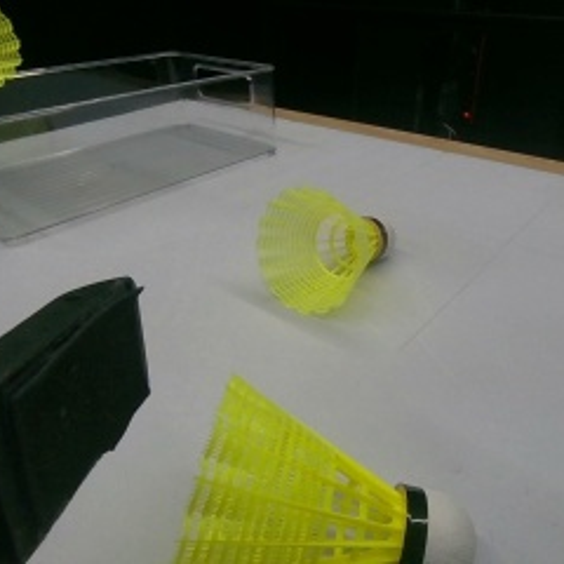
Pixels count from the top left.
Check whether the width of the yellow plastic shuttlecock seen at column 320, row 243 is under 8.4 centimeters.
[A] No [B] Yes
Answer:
[B] Yes
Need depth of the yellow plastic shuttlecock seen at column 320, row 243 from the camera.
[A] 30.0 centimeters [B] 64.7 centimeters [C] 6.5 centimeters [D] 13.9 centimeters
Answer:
[A] 30.0 centimeters
